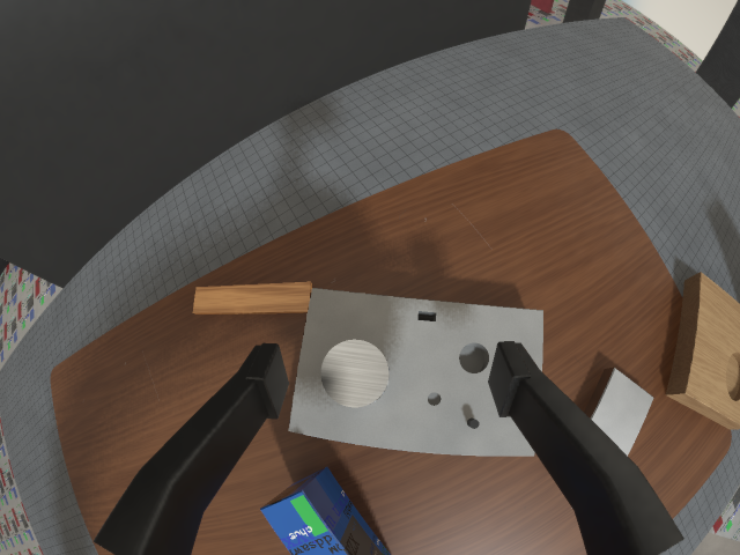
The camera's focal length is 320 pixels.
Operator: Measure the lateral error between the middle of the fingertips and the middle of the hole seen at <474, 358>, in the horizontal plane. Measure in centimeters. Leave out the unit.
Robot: 4.5
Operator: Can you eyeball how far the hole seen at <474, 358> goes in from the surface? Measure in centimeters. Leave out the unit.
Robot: 1.2
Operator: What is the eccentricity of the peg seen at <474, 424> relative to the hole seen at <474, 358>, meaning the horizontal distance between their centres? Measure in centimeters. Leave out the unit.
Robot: 3.5
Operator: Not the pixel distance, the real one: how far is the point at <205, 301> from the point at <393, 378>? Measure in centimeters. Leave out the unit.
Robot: 14.6
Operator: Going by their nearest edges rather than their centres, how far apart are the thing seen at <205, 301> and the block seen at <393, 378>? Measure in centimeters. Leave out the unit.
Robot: 0.5
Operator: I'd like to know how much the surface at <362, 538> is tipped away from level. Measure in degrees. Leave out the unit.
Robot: 90
